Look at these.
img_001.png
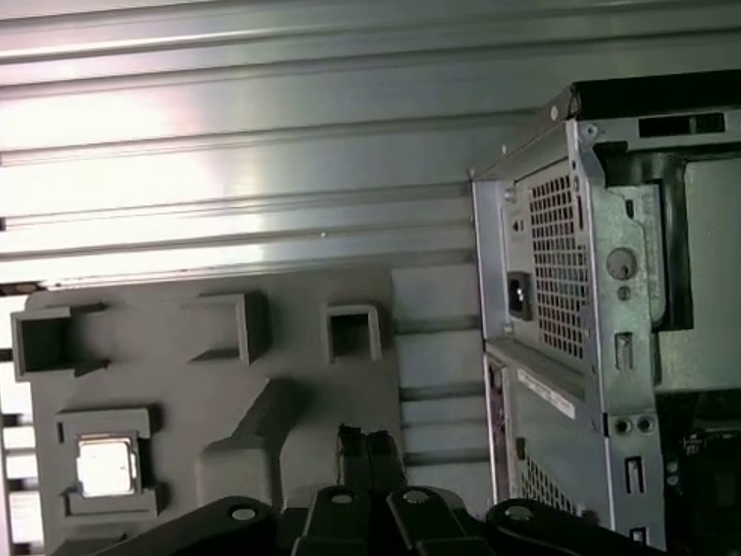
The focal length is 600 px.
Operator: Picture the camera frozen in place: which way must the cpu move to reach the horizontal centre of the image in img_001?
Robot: right
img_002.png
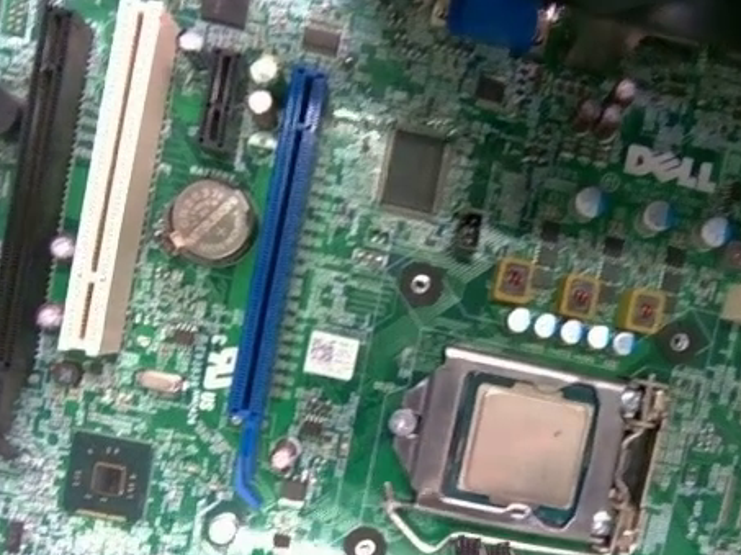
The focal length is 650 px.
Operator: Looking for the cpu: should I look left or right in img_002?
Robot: right
